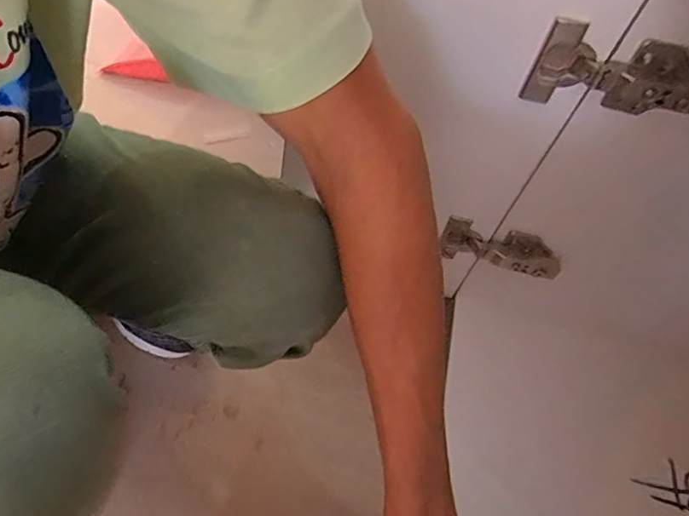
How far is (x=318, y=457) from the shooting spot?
1.841ft

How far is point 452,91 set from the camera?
43.9 cm

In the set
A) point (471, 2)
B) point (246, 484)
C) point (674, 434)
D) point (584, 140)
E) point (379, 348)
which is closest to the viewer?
point (379, 348)

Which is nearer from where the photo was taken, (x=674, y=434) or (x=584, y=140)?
(x=584, y=140)

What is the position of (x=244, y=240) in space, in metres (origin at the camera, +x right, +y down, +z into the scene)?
(-0.057, -0.010, 0.273)

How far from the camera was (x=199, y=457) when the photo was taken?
527 millimetres

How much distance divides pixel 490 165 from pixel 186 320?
1.061 ft

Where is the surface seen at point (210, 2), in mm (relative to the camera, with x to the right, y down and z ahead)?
(-60, -113, 217)

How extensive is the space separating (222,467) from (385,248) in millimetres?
379

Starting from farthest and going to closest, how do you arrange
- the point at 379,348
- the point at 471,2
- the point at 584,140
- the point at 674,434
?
the point at 674,434 → the point at 584,140 → the point at 471,2 → the point at 379,348

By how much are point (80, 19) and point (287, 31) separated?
10.7cm

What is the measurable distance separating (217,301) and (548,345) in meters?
0.500

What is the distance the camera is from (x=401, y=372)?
11.55 inches

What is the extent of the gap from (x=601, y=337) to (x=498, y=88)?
0.365 metres

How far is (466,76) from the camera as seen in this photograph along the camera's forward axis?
16.88 inches

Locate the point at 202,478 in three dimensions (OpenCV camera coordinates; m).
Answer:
(-0.154, 0.238, 0.514)

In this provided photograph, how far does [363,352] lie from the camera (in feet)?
0.991

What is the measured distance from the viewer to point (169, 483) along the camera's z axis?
495 millimetres

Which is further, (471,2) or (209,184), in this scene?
(471,2)

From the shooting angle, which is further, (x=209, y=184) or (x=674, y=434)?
(x=674, y=434)

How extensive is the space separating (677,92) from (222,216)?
1.118 ft

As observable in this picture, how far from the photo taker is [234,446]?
21.58 inches

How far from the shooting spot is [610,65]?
39.6 cm
